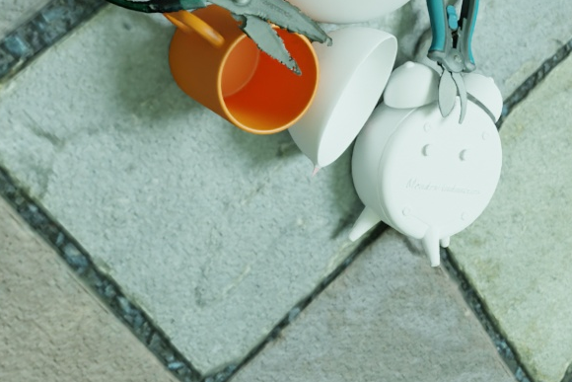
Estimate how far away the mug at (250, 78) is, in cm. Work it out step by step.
Edges: (168, 47), (314, 97)
Real size ≈ 10.9 cm
Size in the image = √((314 - 168)² + (97 - 47)²) = 154 px
Focal length ≈ 900 px
Distance from the camera = focal length × real size / size in the image = 900 × 10.9 / 154 = 63.7 cm
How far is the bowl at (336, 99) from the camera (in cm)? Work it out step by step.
Edges: (359, 26), (314, 171)
Real size ≈ 11.8 cm
Size in the image = √((359 - 314)² + (171 - 26)²) = 152 px
Distance from the camera = focal length × real size / size in the image = 900 × 11.8 / 152 = 69.9 cm
